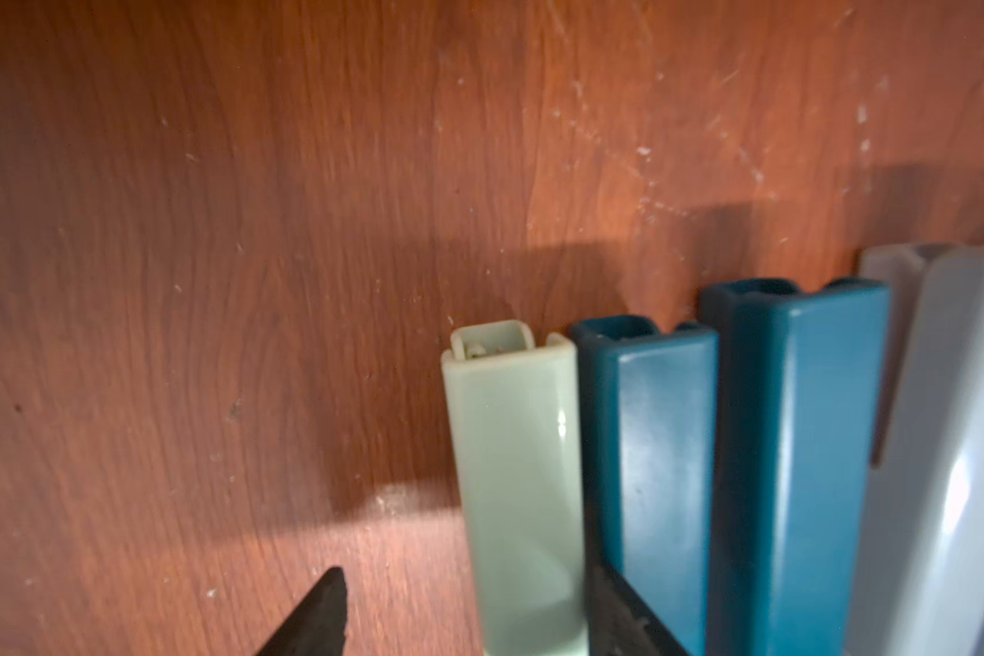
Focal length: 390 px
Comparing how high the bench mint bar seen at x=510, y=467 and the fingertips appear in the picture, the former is higher.
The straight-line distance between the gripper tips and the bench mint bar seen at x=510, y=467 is 3.2 cm.
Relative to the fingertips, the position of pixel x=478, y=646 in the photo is lower.
